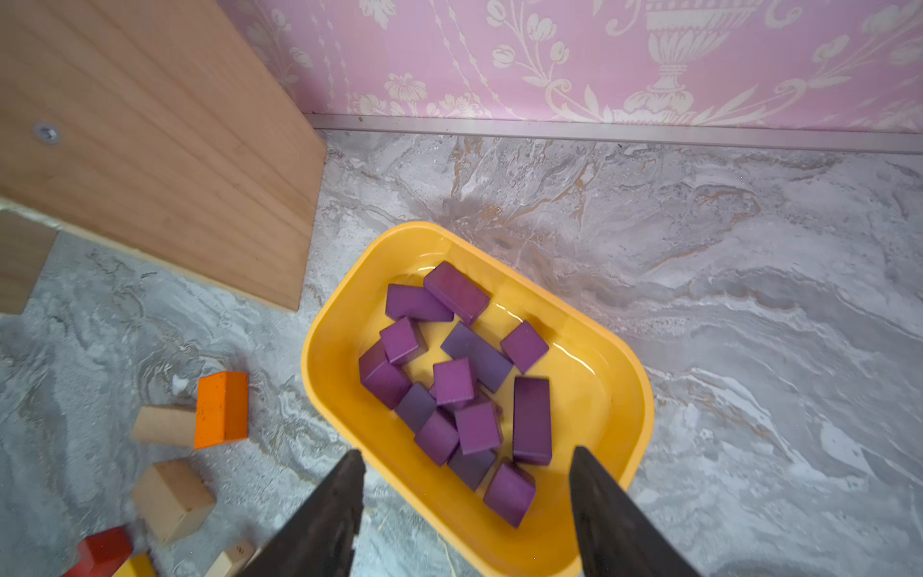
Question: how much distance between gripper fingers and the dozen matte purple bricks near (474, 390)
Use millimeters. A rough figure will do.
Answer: around 164 mm

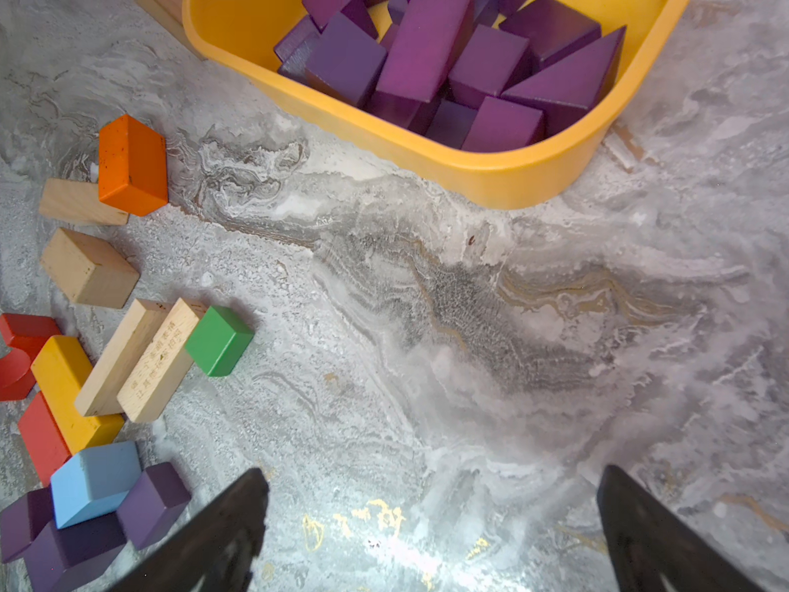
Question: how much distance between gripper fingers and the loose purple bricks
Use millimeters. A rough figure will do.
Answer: around 198 mm

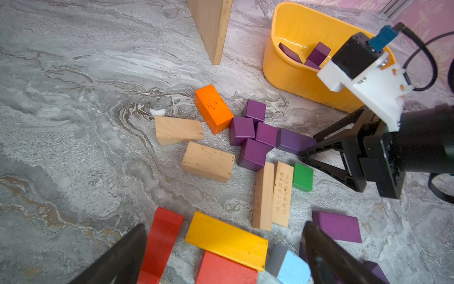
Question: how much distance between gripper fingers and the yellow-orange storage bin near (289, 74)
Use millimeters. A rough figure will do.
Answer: around 241 mm

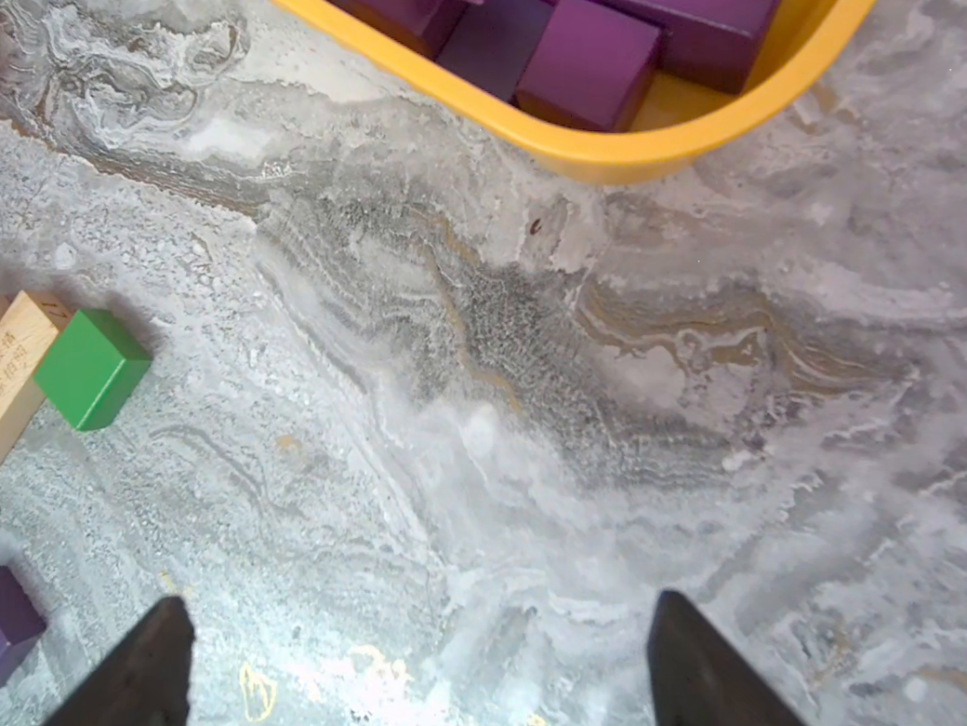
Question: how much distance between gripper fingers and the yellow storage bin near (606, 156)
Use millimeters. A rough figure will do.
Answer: around 92 mm

